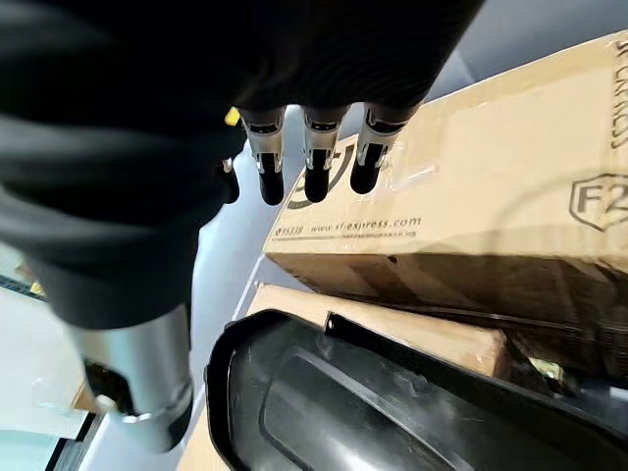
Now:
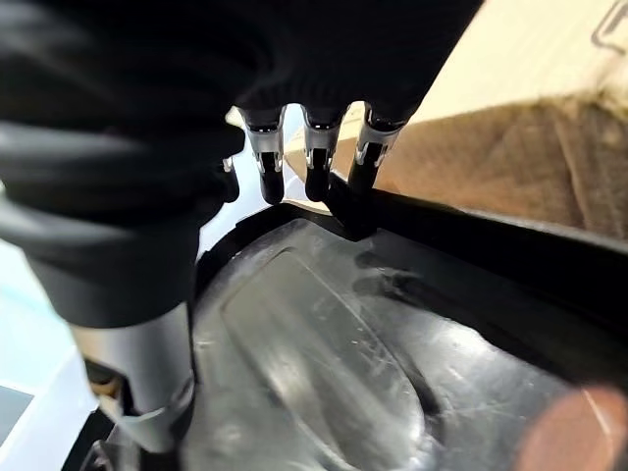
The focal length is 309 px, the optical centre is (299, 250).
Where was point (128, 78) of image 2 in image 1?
on the gripper
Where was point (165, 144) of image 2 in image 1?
on the gripper
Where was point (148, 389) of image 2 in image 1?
on the gripper
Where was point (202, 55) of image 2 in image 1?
on the gripper
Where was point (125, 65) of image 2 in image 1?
on the gripper
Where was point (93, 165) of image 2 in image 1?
on the gripper
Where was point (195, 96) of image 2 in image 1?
on the gripper
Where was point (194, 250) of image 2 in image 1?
on the gripper
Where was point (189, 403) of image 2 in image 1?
on the gripper
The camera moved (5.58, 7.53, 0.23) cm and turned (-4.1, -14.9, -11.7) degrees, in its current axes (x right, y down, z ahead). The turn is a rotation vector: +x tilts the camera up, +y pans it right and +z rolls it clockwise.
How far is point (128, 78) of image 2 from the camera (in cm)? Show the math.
Match in image 1: it moves with the camera, so can't triangulate
Estimated depth ≈ 4.0 cm
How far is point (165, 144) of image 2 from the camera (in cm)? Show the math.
Match in image 1: it moves with the camera, so can't triangulate
Estimated depth ≈ 4.7 cm
